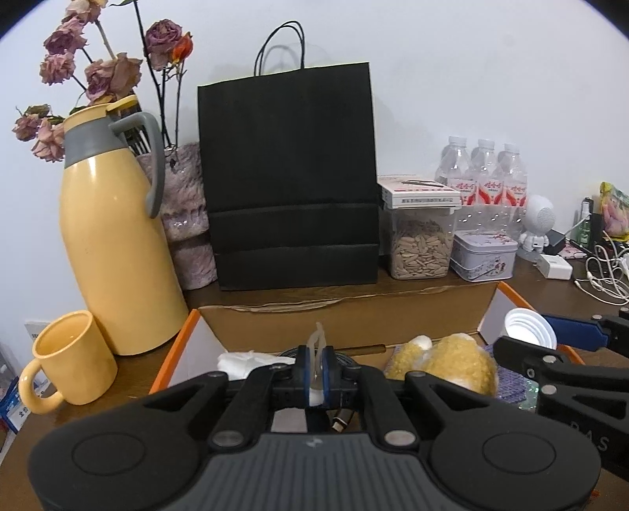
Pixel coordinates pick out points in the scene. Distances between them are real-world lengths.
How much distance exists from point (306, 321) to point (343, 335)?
4.2cm

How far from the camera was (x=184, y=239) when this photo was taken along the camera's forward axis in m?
0.420

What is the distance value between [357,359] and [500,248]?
306 millimetres

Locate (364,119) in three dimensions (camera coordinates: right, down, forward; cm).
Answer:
(6.5, -21.7, 34.0)

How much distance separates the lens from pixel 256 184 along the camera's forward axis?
396 mm

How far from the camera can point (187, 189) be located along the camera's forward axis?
1.304 ft

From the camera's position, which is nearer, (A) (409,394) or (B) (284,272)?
(A) (409,394)

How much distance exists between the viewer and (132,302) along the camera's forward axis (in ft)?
0.982

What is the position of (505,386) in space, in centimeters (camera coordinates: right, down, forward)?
(14.1, 7.6, 17.2)

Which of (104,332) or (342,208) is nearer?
(104,332)

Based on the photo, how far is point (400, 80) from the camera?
40.4 centimetres

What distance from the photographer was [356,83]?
12.46 inches

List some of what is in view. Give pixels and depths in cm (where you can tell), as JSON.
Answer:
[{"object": "thin translucent plastic wrapper", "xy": [317, 342]}, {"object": "tin", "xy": [484, 260], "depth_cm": 40.6}, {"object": "yellow jug", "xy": [114, 236], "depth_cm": 26.7}, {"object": "yellow mug", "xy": [67, 358]}, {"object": "yellow plush toy", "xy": [456, 362], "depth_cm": 16.4}, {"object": "seed jar", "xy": [421, 244], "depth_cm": 41.7}]

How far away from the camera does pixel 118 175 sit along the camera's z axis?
0.259 meters

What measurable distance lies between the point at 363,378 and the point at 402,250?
35.7 centimetres

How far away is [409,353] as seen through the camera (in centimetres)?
21.5

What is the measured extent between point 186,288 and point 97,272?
20.2cm

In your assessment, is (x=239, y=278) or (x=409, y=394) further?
(x=239, y=278)
